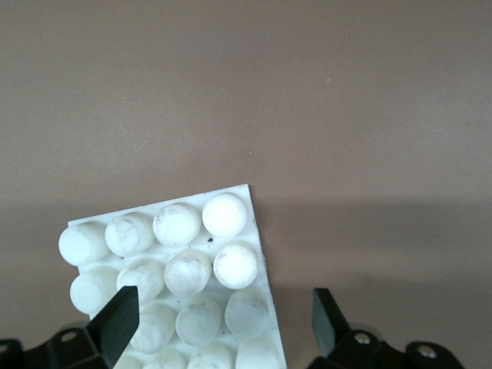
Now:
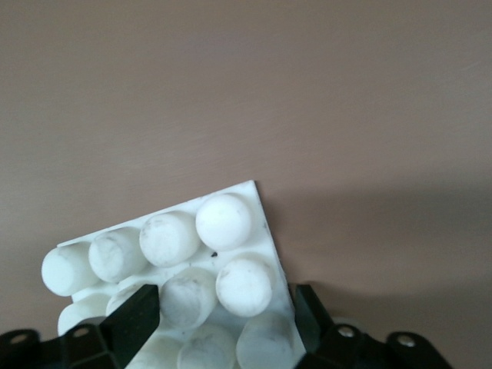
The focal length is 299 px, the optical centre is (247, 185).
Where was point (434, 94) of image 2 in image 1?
[226, 168]
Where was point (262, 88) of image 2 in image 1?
[113, 139]
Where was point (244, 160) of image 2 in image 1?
[93, 189]
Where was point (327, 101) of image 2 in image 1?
[156, 158]
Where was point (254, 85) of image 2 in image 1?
[108, 135]
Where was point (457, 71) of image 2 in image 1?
[241, 156]
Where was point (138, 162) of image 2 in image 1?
[11, 175]
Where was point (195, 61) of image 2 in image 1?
[67, 105]
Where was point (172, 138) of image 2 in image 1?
[41, 162]
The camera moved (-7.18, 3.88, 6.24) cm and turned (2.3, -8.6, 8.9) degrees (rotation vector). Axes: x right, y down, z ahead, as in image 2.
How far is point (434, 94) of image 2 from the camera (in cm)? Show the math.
Match in image 1: (226, 168)
Lens distortion: small
With the camera's turn undone = (226, 168) rotated by (-2.3, 8.6, -8.9) degrees = (269, 180)
Shift in x = 269 - 434 = -165 px
Pixels from centre = 269 - 247 = 22 px
Depth = (focal length * move right - pixels from centre * move ahead) / shift = (299 * (-7.18) - 22 * 6.24) / (-165) = (-2146.82 - 137.28) / (-165) = -2284.1 / (-165) = 13.8 cm
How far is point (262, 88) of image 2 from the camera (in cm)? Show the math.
Match in image 1: (113, 139)
Lens distortion: small
With the camera's turn undone = (113, 139) rotated by (-2.3, 8.6, -8.9) degrees = (160, 170)
Shift in x = 160 - 262 = -102 px
Pixels from centre = 160 - 247 = -87 px
Depth = (focal length * move right - pixels from centre * move ahead) / shift = (299 * (-7.18) - (-87) * 6.24) / (-102) = (-2146.82 - (-542.88)) / (-102) = -1603.94 / (-102) = 15.7 cm
